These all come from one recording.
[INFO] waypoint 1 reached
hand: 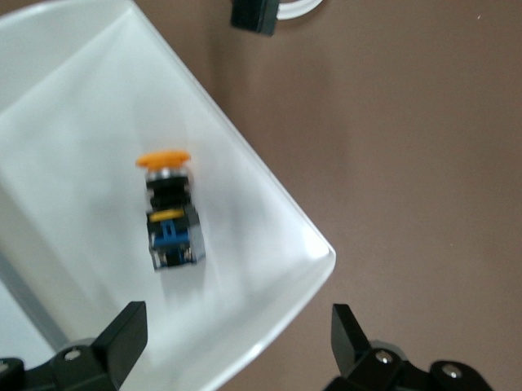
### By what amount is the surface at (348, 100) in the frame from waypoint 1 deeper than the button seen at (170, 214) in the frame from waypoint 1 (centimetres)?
That's about 24.4 cm.

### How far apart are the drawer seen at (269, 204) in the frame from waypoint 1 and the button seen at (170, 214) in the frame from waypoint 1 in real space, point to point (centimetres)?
roughly 7.5 cm

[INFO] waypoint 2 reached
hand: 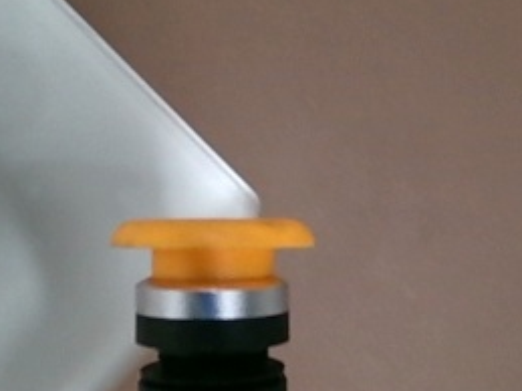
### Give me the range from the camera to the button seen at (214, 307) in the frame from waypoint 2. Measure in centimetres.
It's about 13.6 cm away.

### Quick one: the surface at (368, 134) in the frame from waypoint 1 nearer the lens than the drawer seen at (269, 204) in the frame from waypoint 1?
No.

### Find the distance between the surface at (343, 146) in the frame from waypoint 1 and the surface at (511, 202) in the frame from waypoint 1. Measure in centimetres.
The distance is about 24.9 cm.

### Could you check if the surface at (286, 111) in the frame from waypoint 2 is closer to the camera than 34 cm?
No.

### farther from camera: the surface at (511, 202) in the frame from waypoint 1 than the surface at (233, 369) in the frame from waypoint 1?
Yes.

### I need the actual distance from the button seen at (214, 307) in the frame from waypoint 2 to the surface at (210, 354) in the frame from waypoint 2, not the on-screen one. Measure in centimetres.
Close to 0.8 cm.

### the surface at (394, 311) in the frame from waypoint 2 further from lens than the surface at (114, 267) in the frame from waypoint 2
Yes.

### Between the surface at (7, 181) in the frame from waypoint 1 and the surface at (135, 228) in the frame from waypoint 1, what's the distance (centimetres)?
About 10.9 cm apart.

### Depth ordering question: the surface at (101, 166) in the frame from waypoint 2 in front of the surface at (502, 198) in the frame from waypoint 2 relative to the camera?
Yes.

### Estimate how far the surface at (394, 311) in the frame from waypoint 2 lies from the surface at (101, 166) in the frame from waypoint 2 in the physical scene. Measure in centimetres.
It's about 27.4 cm.

